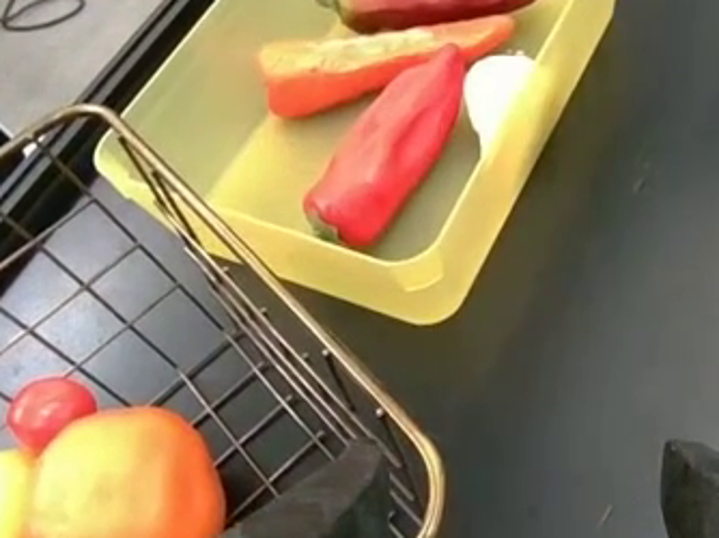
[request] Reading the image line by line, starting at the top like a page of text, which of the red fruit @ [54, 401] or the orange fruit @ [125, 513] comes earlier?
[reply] the red fruit
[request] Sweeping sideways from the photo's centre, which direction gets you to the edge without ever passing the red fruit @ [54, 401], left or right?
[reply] right
